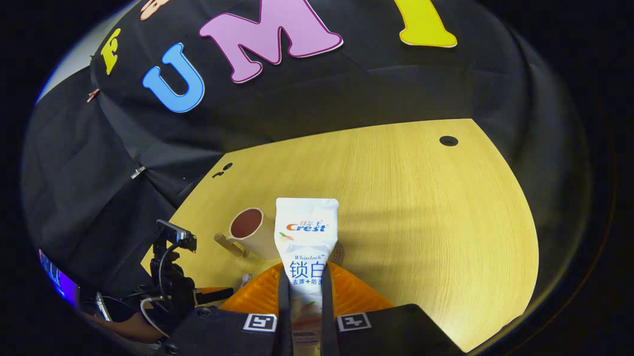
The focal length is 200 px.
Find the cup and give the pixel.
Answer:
(250, 231)

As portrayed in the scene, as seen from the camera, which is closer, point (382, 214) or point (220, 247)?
point (382, 214)

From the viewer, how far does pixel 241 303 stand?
0.076 metres

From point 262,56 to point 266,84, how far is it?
110 millimetres

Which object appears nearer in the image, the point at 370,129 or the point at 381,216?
the point at 381,216

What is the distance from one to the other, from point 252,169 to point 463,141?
70.2cm

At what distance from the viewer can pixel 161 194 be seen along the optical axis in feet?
2.891

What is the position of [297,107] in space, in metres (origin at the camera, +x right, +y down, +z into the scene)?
(-0.061, -0.266, 0.594)

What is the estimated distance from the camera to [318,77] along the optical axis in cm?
48.6

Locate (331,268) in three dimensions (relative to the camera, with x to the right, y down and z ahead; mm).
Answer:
(11, 72, 122)

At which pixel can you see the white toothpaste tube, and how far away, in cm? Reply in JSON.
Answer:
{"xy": [307, 239], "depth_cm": 12.9}

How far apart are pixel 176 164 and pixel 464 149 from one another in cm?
121.5

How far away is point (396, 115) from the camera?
0.547 metres

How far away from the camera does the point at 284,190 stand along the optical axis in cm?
52.2

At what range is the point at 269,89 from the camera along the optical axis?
0.535 meters

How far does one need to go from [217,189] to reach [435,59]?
0.888 meters

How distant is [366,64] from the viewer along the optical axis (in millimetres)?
422

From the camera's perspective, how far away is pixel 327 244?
12.7cm
